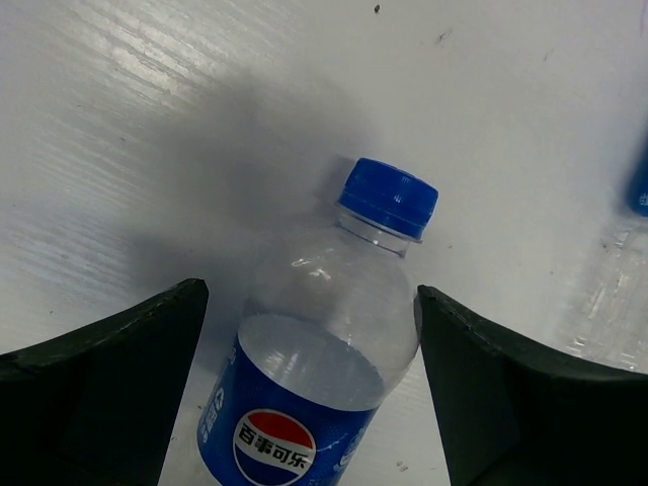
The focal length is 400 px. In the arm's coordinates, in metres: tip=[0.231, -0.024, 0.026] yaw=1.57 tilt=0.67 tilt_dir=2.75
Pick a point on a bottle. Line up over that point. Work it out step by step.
Bottle: at (327, 343)
Where the gripper would land: (307, 291)
Offset right in the image ~ -0.001 m
Offset up in the image ~ -0.007 m
Image right, in the arm's axes = (cos(yaw), sin(yaw)) = (cos(1.57), sin(1.57)) = (0.001, 1.000)
Image up, in the arm's axes = (-sin(yaw), cos(yaw)) = (-1.000, 0.001)
Move = offset right * image right + offset up * image up = -0.001 * (0.001, 1.000) + (-0.007) * (-1.000, 0.001) = (0.007, -0.001) m
Goal = tip + move = (0.231, -0.024) + (0.007, -0.001) = (0.238, -0.025) m
Distance to move = sqrt(0.007**2 + (-0.001)**2) = 0.007 m
Lined up before the move (within 0.02 m)? 0.007 < 0.02, so yes
